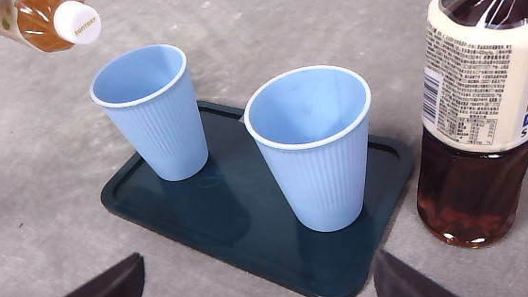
Lateral offset, tool tip to the tray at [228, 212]?
a: left 1.0 inches b: right 1.0 inches
Answer: a
Left or right: where is the dark bottle at [488, 71] relative to the jaws?
a: right b: left
Answer: a
Lateral offset, tool tip to the blue cup at [144, 80]?
a: left 4.1 inches b: right 4.1 inches
Answer: a
How far from the camera would you say the dark bottle at [488, 71] is?
a: 3.7 inches b: 7.7 inches
Answer: b
Up or down, going by the wrist camera, to point the end effector at the dark bottle at [488, 71]?
a: up b: down
Answer: a
Along the approach vector, what's the offset from the TCP to the tray?
a: 8.7 inches b: 31.4 inches c: 16.6 inches
Answer: a
